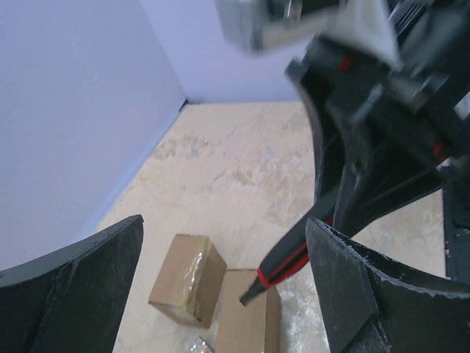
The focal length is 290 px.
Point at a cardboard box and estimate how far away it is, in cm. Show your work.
Pixel: (188, 283)
Edge pixels: (176, 321), (201, 236)
Size in pixels = sqrt((201 - 176)^2 + (321 - 236)^2) = 89 px
Physical size: about 13.5 cm
Depth = focal length * physical size / size in pixels = 290 * 13.5 / 89 = 44.0 cm
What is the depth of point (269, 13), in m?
0.10
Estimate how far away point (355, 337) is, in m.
0.09
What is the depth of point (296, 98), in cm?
83.0
